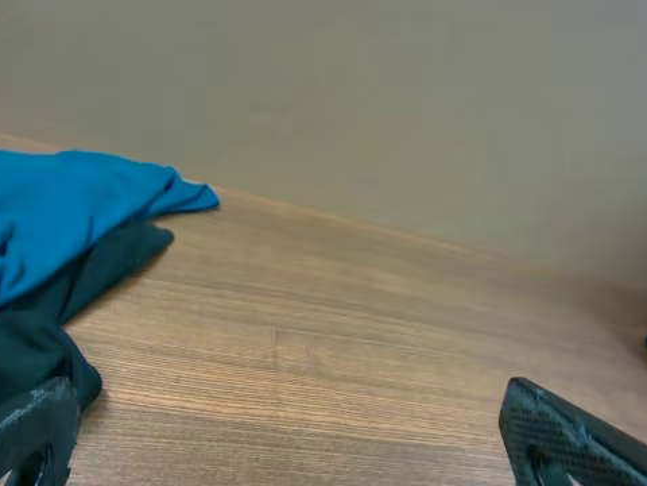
Operator: how far is the black garment located at (15, 350) off the gripper centerline, left or right (mm)? Roughly is fine.
Robot: 158 to the left
Operator: What is the forward (approach-axis) distance from the jaw tips to the black garment located at (15, 350) (mm)? Roughly is fine.
Robot: 125
